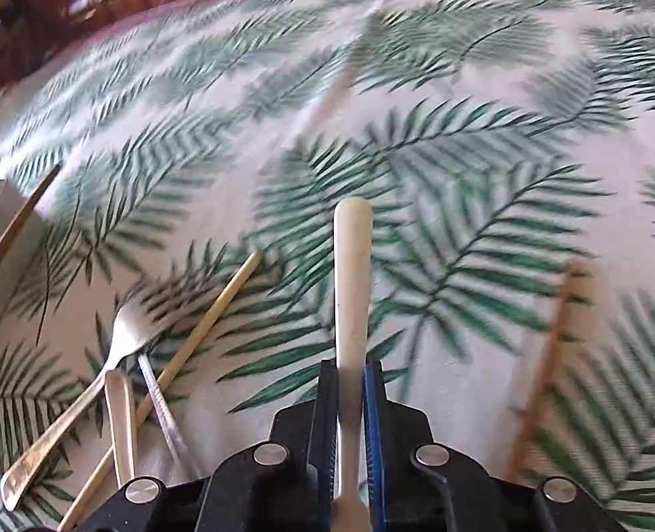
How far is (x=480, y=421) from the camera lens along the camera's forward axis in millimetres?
125

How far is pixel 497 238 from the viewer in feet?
0.542

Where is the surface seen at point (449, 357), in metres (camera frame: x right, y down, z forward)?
(0.044, 0.033, 0.141)

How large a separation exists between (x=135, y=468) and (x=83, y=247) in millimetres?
155

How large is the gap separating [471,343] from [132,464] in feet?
0.462

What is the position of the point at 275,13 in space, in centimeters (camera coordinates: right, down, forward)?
(-6.3, -29.2, 40.8)

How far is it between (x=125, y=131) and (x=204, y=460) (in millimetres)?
291

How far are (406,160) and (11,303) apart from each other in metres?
0.278

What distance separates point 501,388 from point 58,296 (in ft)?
0.798

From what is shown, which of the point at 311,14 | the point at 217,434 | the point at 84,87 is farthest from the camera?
the point at 84,87

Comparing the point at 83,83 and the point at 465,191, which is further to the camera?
the point at 83,83

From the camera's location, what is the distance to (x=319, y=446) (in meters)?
0.084

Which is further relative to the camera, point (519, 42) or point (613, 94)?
point (519, 42)

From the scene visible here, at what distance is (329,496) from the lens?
0.237ft

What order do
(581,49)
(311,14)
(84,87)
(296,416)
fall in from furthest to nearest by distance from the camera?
1. (84,87)
2. (311,14)
3. (581,49)
4. (296,416)

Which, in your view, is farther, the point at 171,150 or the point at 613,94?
the point at 171,150

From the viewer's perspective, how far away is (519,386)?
0.128m

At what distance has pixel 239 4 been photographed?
471 millimetres

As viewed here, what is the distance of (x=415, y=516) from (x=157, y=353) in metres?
0.142

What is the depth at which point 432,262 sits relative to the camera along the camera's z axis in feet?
0.544

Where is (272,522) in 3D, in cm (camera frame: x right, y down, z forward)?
(-1.1, 4.8, 6.6)

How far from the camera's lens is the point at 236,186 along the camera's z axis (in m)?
0.225

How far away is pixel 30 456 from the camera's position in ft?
0.503
